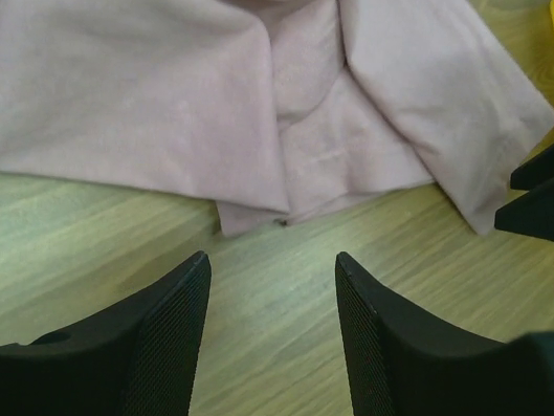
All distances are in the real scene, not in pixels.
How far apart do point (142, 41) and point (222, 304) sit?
12.9 centimetres

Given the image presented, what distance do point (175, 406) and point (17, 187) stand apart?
0.13 metres

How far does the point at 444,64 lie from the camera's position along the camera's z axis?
0.26 m

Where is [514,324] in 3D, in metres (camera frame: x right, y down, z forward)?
(0.167, 0.082, 0.281)

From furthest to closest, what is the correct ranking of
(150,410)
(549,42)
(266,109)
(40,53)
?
(549,42) → (266,109) → (40,53) → (150,410)

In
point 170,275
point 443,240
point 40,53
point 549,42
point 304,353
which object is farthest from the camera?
point 549,42

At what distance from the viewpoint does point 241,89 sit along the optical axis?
0.631ft

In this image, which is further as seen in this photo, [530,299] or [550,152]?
[530,299]

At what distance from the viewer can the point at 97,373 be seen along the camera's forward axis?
0.06 metres

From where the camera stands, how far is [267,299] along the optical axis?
0.22 meters

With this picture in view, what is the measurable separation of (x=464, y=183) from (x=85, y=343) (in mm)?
241

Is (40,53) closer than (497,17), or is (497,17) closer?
(40,53)

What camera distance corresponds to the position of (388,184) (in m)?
0.23

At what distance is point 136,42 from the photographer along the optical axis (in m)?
0.17

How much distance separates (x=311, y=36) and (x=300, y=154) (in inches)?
2.28

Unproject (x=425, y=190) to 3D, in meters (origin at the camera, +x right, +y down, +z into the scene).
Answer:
(0.097, -0.012, 0.263)

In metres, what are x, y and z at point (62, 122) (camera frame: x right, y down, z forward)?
(-0.096, -0.038, 0.185)

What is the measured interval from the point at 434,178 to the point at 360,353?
0.18 metres

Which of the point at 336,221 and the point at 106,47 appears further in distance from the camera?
the point at 336,221

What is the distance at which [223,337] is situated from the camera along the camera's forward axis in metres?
0.21

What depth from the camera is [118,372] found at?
0.232 feet

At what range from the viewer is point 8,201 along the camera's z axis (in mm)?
181

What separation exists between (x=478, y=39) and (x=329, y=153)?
0.15 meters
